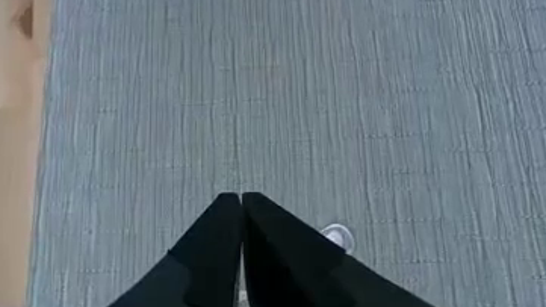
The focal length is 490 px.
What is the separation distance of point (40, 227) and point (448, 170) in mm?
277

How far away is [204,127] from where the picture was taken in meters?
0.341

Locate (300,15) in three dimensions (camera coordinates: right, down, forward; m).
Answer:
(0.019, -0.102, 0.365)

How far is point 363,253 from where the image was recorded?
324 millimetres

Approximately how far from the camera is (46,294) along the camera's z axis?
1.018 ft

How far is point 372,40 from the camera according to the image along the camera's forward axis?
0.362m

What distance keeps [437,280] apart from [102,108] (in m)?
0.251

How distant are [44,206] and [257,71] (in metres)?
0.179

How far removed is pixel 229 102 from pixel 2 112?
17.2cm

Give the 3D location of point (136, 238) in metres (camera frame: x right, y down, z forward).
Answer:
(-0.092, 0.057, 0.321)

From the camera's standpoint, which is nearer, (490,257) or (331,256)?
(331,256)

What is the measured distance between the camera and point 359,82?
1.159 feet

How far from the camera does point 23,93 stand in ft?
1.134

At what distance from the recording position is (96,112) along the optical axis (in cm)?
34.3

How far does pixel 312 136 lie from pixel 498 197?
0.400ft

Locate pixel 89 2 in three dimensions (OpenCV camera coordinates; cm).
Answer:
(-14.5, -12.0, 36.6)

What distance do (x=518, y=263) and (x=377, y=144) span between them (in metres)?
0.109

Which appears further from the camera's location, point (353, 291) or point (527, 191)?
point (527, 191)

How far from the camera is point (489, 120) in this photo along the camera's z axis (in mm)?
349

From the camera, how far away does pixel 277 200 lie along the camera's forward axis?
13.01 inches

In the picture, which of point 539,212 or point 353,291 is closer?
point 353,291
